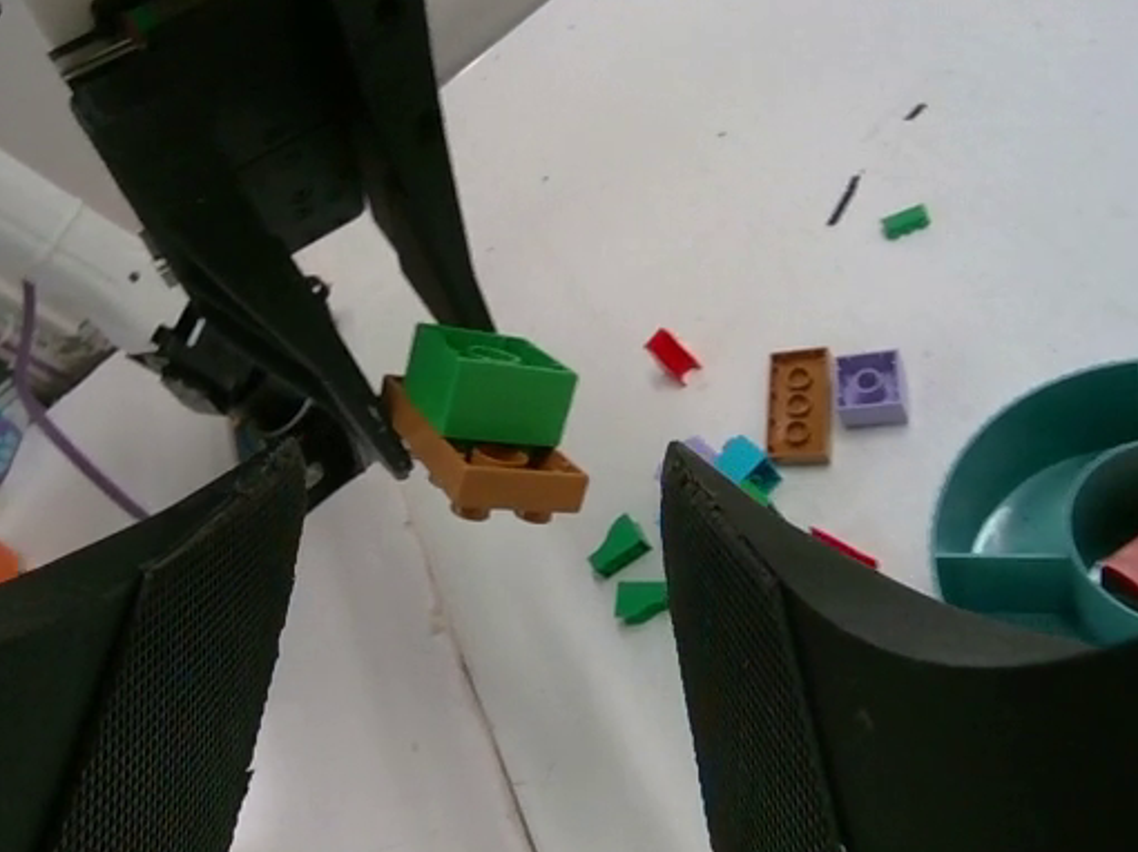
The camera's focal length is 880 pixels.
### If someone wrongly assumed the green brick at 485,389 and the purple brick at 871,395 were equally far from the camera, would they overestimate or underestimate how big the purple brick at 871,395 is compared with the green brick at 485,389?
underestimate

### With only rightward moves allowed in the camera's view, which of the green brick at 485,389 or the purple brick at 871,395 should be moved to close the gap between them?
the green brick

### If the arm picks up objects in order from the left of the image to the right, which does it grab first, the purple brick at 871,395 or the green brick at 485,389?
the green brick

